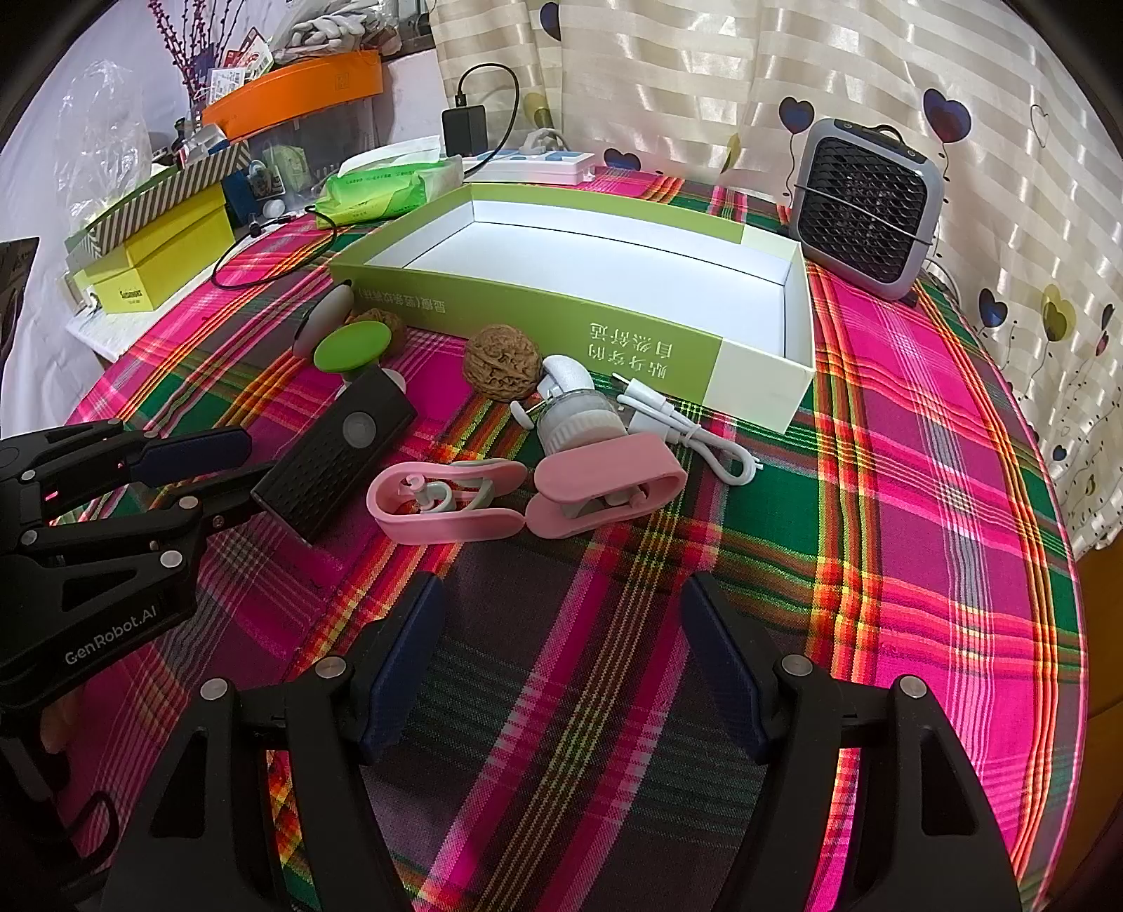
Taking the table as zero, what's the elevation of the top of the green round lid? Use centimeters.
3.0 cm

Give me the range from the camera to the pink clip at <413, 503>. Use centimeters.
13.6 cm

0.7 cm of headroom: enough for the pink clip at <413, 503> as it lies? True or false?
false

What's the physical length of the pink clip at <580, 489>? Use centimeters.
4.7 cm

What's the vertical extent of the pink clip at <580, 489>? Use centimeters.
2.5 cm

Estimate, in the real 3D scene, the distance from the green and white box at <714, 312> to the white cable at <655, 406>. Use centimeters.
10.1 cm

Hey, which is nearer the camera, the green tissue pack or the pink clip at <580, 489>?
the pink clip

